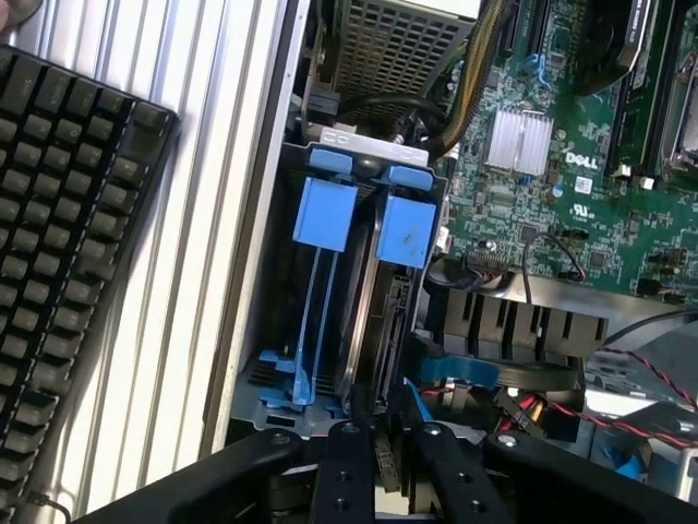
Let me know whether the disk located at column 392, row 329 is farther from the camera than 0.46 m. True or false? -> false
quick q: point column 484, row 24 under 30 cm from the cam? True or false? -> true
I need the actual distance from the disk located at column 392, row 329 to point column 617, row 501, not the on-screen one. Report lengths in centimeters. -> approx. 11.0 cm
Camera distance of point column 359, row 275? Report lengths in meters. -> approx. 0.189 m
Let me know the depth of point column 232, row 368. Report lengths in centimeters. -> approx. 15.7 cm
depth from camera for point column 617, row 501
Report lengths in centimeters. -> approx. 7.8 cm
